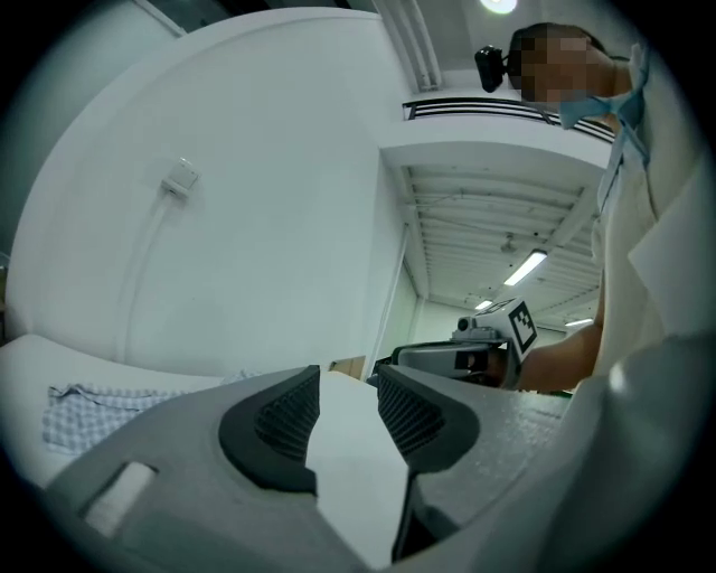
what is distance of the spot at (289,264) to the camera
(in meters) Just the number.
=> 0.704
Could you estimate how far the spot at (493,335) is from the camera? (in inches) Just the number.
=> 6.4
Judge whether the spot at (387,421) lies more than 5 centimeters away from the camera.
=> Yes.
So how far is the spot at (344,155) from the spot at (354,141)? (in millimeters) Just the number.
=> 186
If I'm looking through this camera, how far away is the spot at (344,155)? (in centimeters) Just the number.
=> 87.4
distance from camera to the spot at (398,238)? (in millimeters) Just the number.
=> 2044
